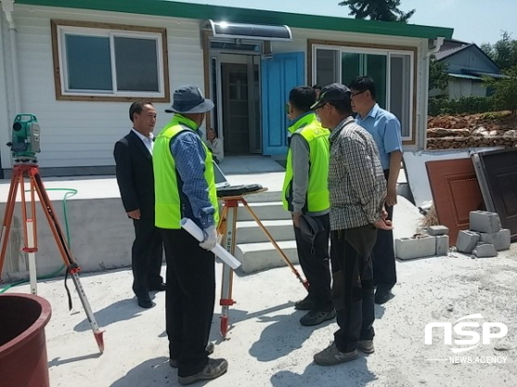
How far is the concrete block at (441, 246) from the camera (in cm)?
467.0
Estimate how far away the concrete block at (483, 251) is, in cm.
458.6
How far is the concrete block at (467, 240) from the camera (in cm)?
471.5
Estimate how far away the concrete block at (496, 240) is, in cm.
480.5
